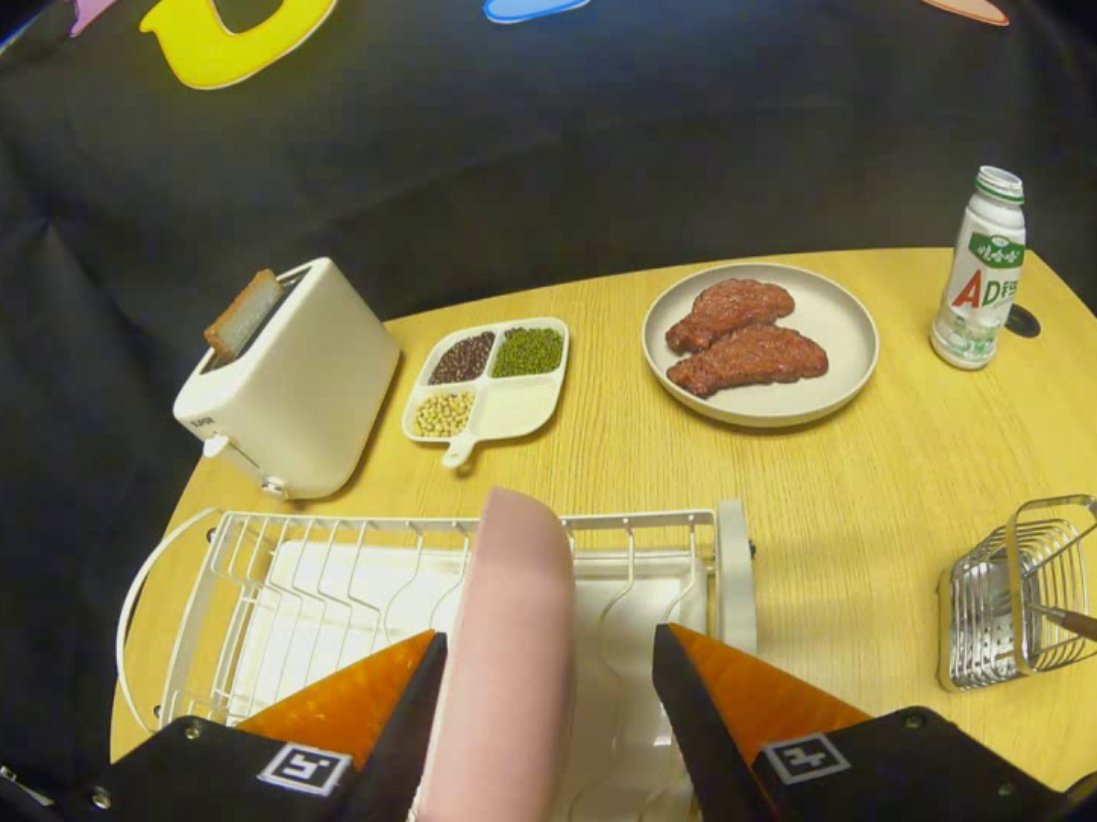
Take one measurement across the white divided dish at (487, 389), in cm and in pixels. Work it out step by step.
Real span ≈ 16.9 cm
Edges: (403, 426), (568, 346)
Apparent span = √((568 − 403)² + (426 − 346)²) = 183 px
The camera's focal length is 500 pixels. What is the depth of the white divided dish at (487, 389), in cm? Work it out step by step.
Depth = focal length × real span ÷ apparent span = 500 × 16.9 ÷ 183 = 46.2 cm
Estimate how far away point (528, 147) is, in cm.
42.1
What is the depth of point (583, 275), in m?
0.54
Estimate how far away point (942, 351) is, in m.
0.30
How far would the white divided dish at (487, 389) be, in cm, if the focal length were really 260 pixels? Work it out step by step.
Depth = focal length × real span ÷ apparent span = 260 × 16.9 ÷ 183 = 24.0 cm
